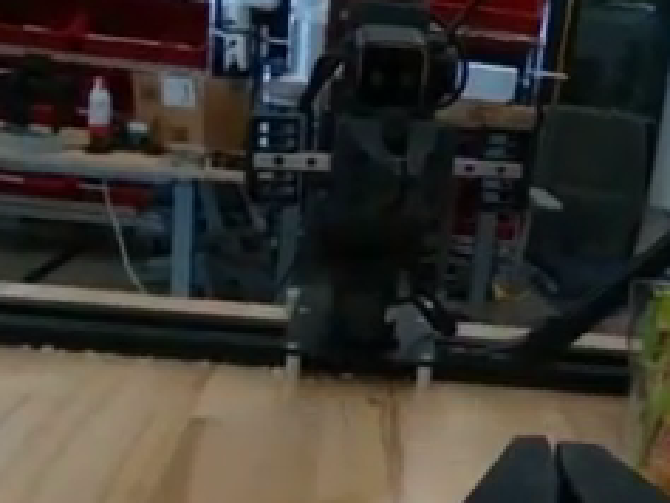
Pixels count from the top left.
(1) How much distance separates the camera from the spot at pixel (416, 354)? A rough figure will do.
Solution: 77 centimetres
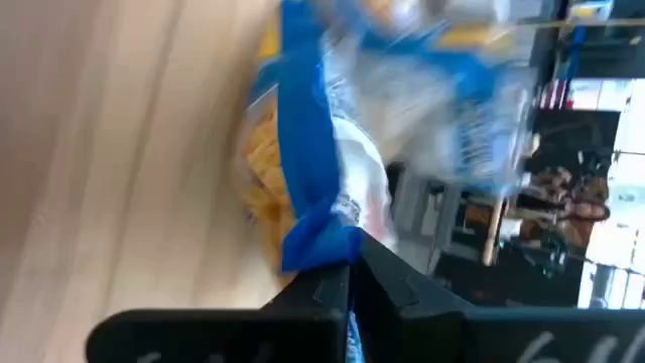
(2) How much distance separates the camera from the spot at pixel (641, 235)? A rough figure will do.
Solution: 220 centimetres
